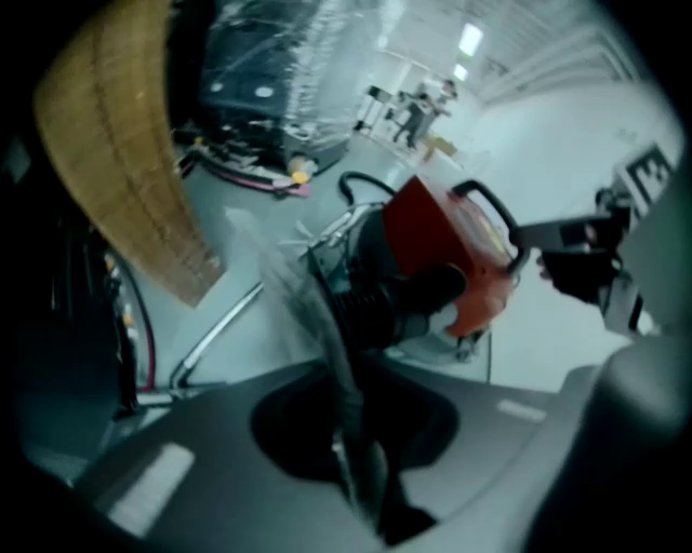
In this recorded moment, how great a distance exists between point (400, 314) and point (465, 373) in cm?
73.3

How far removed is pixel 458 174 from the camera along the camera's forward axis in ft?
6.354

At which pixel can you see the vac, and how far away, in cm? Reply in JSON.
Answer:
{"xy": [450, 253], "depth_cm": 11.7}

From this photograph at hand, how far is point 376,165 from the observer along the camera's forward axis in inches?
43.75

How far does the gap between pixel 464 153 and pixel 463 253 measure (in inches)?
138.01

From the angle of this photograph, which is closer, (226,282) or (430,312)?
(430,312)

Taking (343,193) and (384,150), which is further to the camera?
(384,150)

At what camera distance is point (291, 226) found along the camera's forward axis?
593 millimetres

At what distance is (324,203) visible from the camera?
71.2 cm

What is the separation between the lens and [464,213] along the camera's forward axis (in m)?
0.159

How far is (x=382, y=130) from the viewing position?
2905mm

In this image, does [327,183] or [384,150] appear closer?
[327,183]

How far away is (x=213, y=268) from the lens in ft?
1.215

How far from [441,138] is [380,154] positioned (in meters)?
2.465

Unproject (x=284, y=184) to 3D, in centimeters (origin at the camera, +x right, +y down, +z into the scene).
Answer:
(-24.4, -35.9, 56.4)

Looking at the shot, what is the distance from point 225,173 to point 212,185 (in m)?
0.085

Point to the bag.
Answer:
(322, 312)

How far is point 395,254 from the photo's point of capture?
16.5 centimetres

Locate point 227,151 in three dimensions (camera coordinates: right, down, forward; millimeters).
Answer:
(-517, -538, 504)
